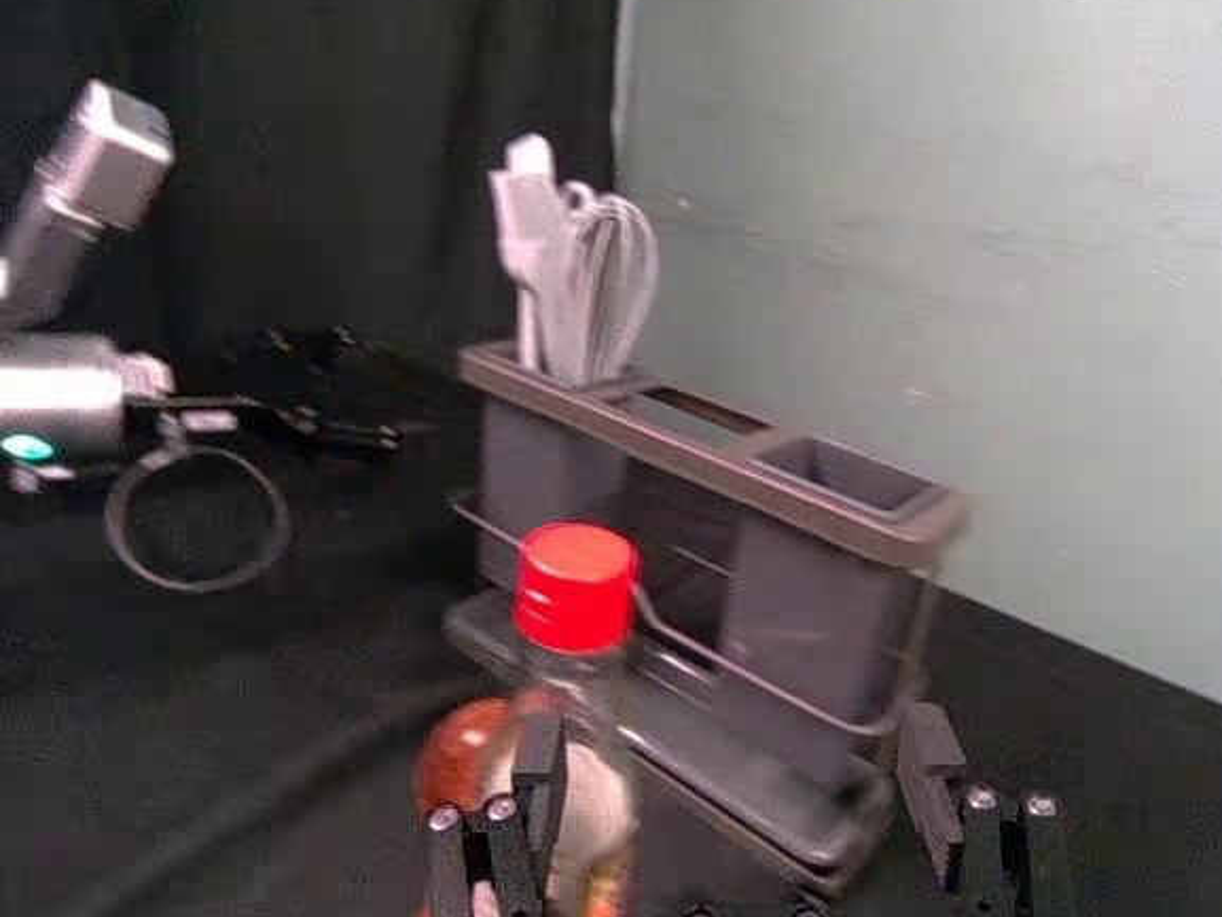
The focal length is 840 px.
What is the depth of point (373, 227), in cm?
89.4
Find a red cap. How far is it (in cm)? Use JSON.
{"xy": [577, 579], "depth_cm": 20.3}
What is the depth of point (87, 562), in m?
0.464
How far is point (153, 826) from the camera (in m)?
0.324
